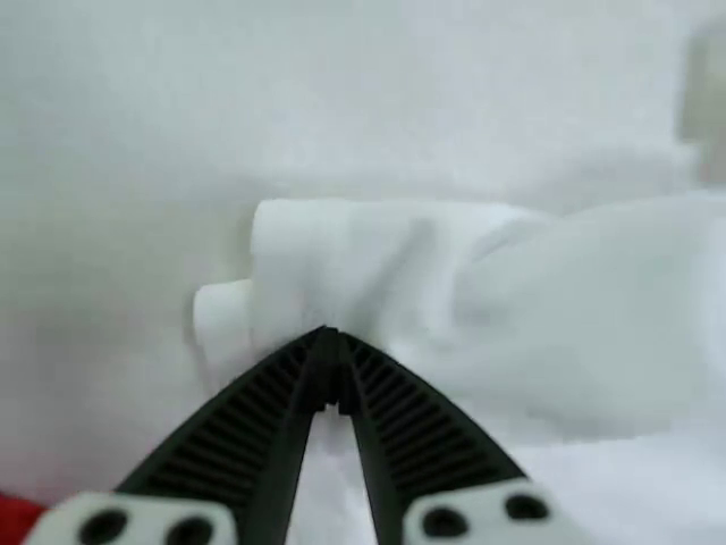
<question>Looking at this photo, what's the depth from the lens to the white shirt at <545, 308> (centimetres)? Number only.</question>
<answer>12.6</answer>
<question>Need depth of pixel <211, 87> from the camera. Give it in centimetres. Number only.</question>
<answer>10.8</answer>
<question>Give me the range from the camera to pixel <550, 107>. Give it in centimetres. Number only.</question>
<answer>10.9</answer>
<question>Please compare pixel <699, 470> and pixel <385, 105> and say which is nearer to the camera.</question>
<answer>pixel <385, 105></answer>
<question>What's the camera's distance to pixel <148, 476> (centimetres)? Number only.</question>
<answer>8.3</answer>
